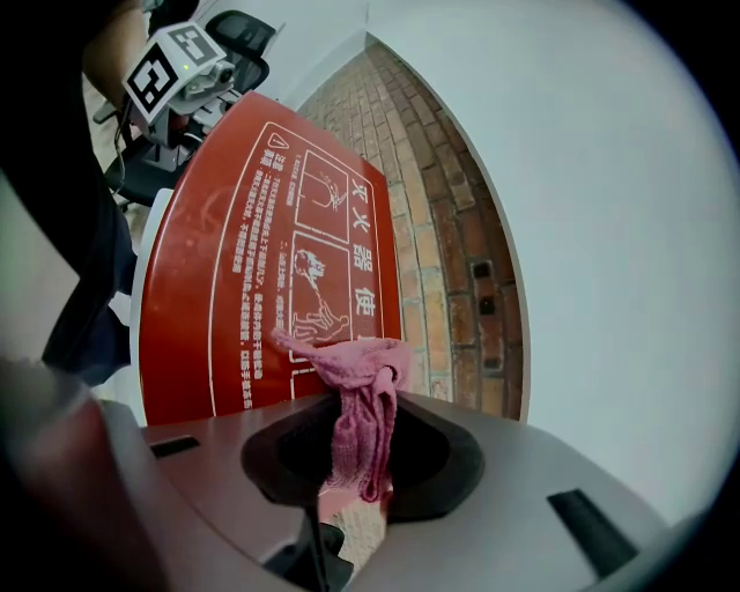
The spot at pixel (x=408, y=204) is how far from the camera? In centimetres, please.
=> About 44.1 centimetres from the camera.
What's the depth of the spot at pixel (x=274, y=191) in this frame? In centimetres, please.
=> It's about 9.0 centimetres away.
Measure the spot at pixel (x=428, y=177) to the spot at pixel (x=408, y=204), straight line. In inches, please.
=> approx 3.7 inches
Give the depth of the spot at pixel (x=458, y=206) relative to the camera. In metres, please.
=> I'd say 0.357 metres.
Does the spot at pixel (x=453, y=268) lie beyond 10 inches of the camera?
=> yes
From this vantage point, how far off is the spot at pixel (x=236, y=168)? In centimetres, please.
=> The camera is 7.7 centimetres from the spot at pixel (x=236, y=168).
